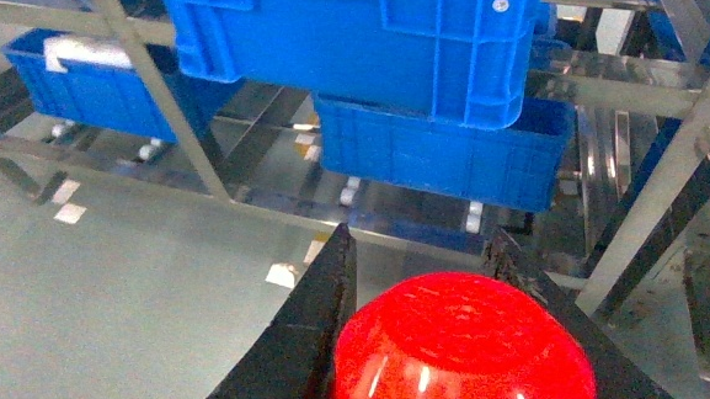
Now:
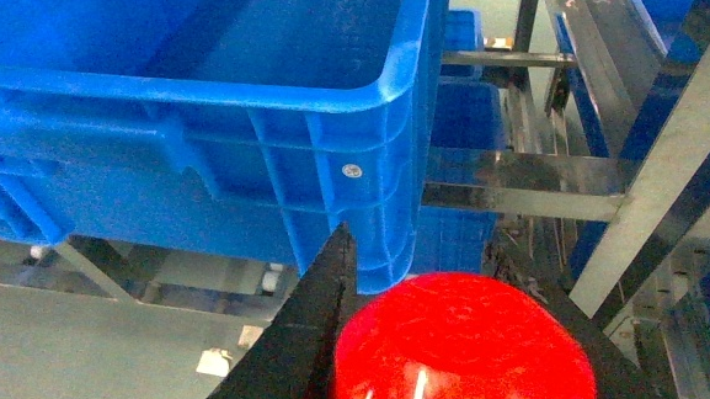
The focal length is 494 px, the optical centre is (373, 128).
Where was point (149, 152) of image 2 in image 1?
out of view
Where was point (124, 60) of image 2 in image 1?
out of view
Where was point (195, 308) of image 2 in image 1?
[279, 212]
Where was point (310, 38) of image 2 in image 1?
out of view
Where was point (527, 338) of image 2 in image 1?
on the gripper
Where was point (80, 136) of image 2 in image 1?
out of view
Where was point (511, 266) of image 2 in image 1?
on the gripper
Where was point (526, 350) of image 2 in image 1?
on the gripper
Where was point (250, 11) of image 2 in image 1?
out of view
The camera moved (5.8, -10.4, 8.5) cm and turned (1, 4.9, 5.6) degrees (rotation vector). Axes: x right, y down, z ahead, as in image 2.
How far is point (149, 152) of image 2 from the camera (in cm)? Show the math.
Same point in image 1: out of view, so can't triangulate
Estimated depth ~ 23.3 cm
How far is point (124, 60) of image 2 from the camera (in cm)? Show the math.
Same point in image 1: out of view, so can't triangulate
Estimated depth ~ 49.8 cm
